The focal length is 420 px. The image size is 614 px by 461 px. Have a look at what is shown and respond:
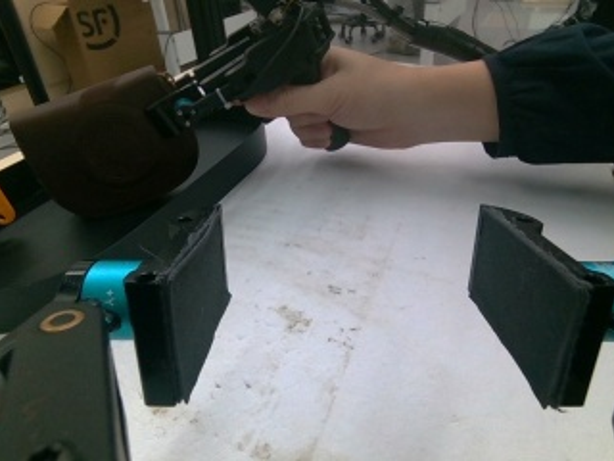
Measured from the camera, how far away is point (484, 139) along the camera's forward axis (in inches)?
12.33

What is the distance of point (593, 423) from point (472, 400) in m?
0.048

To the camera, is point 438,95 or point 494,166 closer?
point 438,95

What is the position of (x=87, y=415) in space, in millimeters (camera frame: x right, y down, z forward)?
(-25, 21, 48)

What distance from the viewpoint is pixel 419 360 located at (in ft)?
0.653

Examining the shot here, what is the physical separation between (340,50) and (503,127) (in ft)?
0.425

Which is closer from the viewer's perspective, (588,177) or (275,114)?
(275,114)

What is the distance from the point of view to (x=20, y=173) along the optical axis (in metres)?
0.326

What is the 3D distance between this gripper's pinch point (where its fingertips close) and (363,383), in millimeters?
101

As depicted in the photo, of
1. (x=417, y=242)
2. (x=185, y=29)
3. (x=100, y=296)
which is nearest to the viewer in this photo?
(x=100, y=296)

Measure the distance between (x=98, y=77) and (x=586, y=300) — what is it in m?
2.656

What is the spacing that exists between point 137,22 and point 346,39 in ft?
5.287

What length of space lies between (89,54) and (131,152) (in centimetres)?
235.3

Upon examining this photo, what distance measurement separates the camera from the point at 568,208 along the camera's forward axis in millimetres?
291

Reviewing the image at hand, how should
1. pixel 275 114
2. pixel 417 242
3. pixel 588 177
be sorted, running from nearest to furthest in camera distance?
1. pixel 417 242
2. pixel 275 114
3. pixel 588 177

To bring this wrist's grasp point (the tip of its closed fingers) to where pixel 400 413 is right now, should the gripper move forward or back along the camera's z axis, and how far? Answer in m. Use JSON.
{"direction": "forward", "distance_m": 0.064}

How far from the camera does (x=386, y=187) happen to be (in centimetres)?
32.6

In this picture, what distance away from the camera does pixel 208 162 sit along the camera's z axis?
14.75 inches

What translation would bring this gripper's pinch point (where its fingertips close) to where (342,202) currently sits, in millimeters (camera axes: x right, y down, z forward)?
(15, -28, 197)

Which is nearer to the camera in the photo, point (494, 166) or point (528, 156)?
point (528, 156)

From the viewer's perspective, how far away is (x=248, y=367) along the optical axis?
7.89 inches

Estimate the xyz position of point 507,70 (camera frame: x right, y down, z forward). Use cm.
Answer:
(14.1, -11.2, 28.8)

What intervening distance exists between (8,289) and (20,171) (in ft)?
0.513

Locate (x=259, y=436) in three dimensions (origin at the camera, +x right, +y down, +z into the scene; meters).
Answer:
(-0.020, 0.086, 0.174)

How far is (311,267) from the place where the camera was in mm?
255

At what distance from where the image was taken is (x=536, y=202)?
299 millimetres

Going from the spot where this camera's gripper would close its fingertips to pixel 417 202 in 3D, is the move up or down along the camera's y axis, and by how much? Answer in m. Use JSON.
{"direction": "up", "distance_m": 0.028}
